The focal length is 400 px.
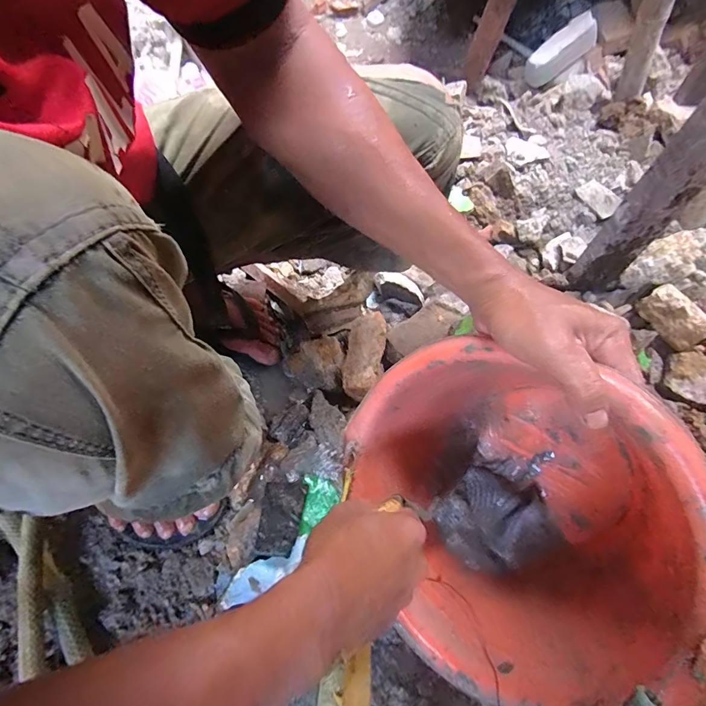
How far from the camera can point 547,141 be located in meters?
0.902

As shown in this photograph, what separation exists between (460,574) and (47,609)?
41.7 cm

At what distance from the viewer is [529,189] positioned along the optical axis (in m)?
0.812

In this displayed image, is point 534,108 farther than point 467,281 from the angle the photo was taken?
Yes

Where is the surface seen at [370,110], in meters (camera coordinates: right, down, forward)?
(0.012, -0.175, 0.289)

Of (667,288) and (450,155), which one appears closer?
(450,155)

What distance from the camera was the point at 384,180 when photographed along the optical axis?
0.293 meters

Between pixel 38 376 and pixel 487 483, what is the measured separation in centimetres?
46.1

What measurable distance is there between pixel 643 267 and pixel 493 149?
15.82 inches

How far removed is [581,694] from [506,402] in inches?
10.63

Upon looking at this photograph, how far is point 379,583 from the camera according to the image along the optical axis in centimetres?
26.0

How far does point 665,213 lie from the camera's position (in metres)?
0.546

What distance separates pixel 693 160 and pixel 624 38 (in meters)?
0.891

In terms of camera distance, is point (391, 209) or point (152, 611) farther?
point (152, 611)

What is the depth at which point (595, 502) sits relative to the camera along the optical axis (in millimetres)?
436

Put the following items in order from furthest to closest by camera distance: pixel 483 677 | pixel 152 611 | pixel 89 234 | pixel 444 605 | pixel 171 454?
pixel 152 611 → pixel 444 605 → pixel 483 677 → pixel 171 454 → pixel 89 234

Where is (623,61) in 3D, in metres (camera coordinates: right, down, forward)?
(0.707, -0.763, 1.051)

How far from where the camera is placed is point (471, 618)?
1.233ft

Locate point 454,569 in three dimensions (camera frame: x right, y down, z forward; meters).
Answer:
(0.106, 0.227, 0.422)

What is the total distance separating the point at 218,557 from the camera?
458mm

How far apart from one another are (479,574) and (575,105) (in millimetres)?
1147

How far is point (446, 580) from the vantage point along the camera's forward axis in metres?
0.406

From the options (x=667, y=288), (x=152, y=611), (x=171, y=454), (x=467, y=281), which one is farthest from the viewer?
(x=667, y=288)
